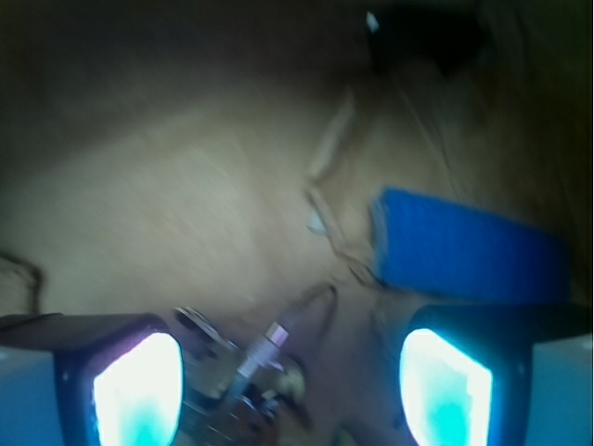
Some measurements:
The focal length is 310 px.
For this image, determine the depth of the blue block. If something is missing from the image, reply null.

8.9 cm.

